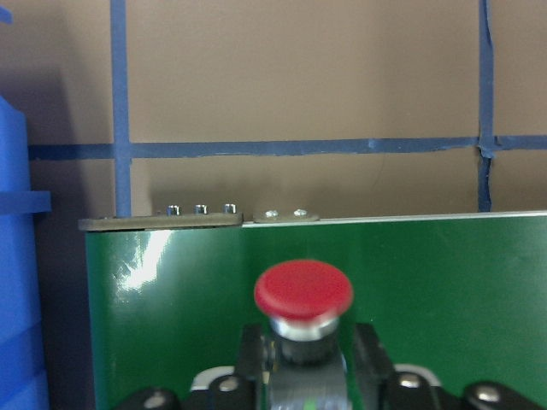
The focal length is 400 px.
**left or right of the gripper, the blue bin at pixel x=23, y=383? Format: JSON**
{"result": "left"}

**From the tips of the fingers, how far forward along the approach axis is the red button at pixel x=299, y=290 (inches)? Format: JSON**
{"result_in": 0.4}

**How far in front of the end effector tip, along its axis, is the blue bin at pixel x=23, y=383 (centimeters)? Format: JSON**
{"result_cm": 6.4}

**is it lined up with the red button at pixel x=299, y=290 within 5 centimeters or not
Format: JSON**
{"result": true}

